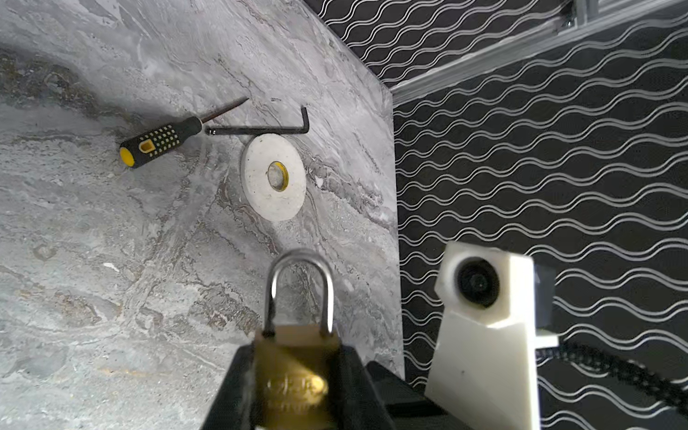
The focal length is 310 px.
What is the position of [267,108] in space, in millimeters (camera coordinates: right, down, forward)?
(-115, -149, 441)

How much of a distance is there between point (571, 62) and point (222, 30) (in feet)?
2.19

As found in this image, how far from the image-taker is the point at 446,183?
0.76 meters

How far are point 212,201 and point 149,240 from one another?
0.08 m

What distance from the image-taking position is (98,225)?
251 mm

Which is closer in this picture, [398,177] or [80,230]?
[80,230]

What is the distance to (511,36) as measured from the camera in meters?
0.70

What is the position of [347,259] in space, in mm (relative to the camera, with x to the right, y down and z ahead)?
(2, 71, 571)

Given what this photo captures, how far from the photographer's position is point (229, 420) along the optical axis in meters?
0.07

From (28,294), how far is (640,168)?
80.9cm

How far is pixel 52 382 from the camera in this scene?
8.68 inches

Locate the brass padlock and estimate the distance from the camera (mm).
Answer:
(293, 382), 82 mm

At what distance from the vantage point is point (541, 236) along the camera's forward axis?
2.093 feet

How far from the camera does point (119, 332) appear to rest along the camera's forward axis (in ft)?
0.86

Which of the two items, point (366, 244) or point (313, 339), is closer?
point (313, 339)

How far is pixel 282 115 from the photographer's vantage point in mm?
466

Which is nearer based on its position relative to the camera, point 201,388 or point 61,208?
point 61,208

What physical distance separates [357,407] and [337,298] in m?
0.47
